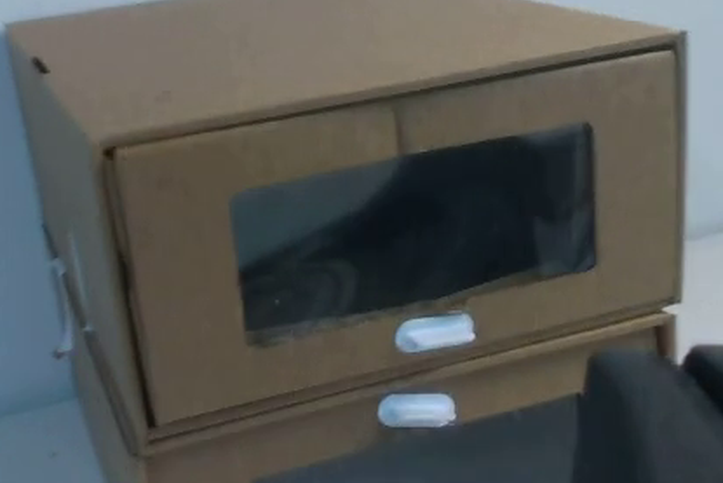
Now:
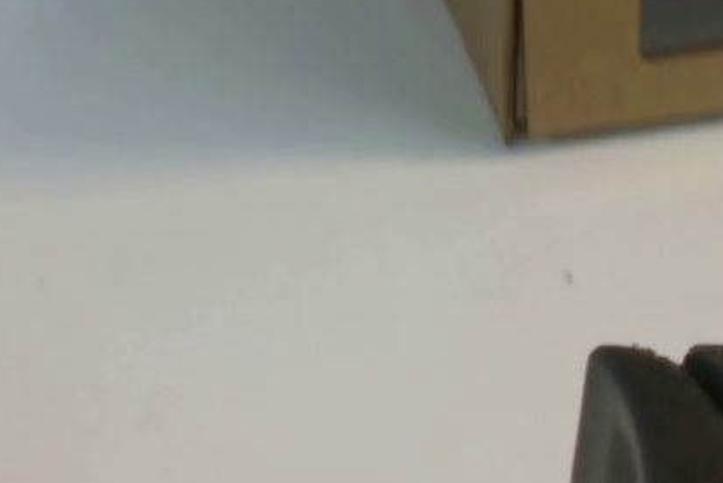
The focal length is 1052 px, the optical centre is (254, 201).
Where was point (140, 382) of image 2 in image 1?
out of view
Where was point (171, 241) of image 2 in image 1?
out of view
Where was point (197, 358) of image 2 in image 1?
out of view
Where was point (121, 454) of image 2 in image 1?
out of view
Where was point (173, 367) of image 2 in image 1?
out of view
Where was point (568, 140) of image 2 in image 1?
out of view
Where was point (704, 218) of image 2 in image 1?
out of view
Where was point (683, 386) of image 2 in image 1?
on the gripper
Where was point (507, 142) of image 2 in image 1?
out of view
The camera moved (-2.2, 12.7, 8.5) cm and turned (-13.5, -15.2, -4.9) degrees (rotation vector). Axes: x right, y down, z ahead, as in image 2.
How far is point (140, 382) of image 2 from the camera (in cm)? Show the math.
In image 1: out of view, so can't triangulate
Depth by eye ≈ 33.9 cm
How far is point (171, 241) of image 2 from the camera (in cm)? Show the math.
In image 1: out of view, so can't triangulate
Depth by eye ≈ 39.8 cm
